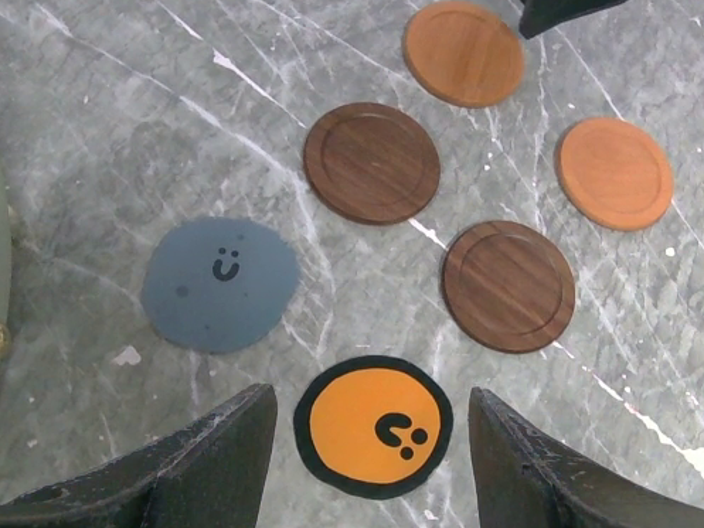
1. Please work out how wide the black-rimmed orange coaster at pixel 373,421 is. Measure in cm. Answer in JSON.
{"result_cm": 8.7}
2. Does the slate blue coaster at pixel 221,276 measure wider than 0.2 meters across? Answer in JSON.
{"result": false}
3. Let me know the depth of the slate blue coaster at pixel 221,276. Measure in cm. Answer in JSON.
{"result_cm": 32.8}
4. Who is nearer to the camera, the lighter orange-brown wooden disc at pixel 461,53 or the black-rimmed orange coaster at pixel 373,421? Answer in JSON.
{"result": "black-rimmed orange coaster"}
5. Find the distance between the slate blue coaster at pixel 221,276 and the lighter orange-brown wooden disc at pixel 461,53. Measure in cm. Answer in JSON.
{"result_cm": 23.9}
